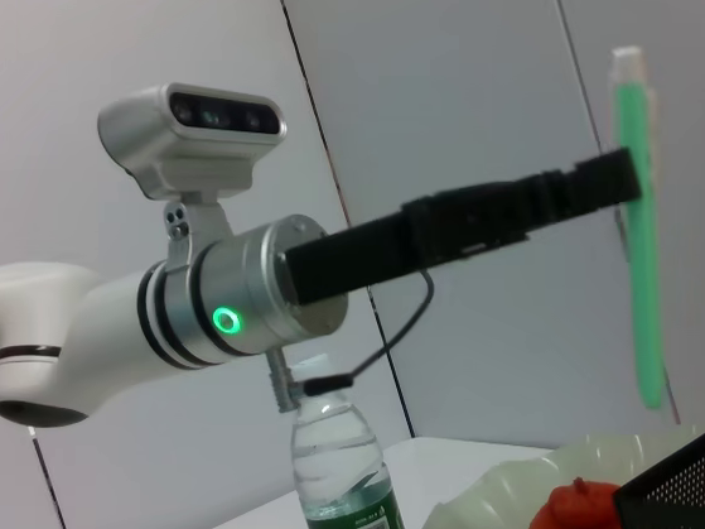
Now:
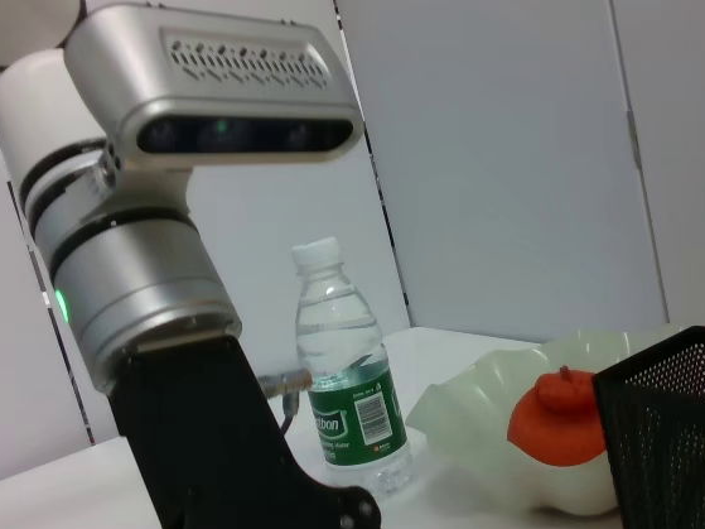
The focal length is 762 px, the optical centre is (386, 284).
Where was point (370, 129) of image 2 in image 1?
hidden
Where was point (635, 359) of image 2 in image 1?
[656, 470]
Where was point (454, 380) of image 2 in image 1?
[461, 497]
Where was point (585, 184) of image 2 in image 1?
[579, 284]
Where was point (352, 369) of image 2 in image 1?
[353, 493]
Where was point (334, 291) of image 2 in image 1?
[330, 409]
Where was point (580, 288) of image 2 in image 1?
[583, 390]
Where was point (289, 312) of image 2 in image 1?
[284, 430]
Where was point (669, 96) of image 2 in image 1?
[654, 194]
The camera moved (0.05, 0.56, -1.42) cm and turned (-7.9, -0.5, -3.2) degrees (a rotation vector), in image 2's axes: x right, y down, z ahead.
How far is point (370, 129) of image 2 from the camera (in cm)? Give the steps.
Match in image 1: hidden, so can't triangulate
Estimated depth ≈ 95.3 cm
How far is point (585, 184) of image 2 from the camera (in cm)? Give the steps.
Match in image 1: (579, 284)
Lens distortion: small
With the camera's turn undone = (579, 284) rotated by (7.9, 0.5, 3.2) degrees = (590, 189)
Shift in x = 590 - 585 = 5 px, too small to triangulate
Estimated depth ≈ 67.6 cm
